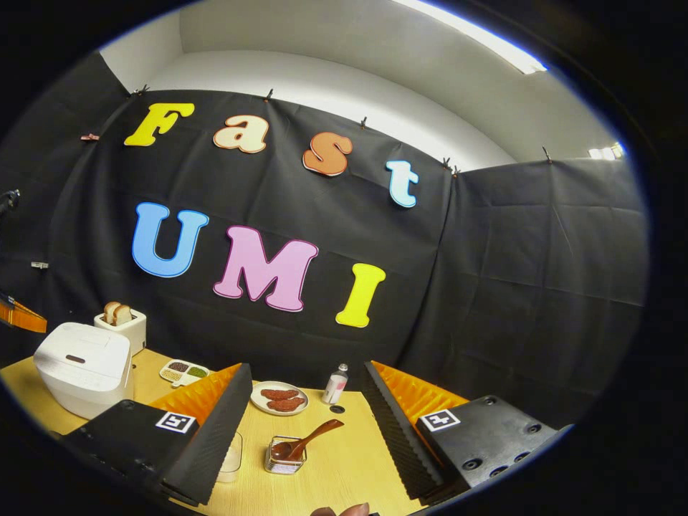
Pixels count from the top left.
I want to know how far pixel (424, 110) is from the camera.
48.5 inches

Please determine whether pixel (300, 132) is closer to the camera than pixel (164, 201). Write 1 for yes and 0 for no.
0

Please tell me whether pixel (166, 362) or pixel (373, 275) is farther from the camera.
Pixel (373, 275)

whats closer to the camera pixel (276, 419) or pixel (375, 282)
Pixel (276, 419)

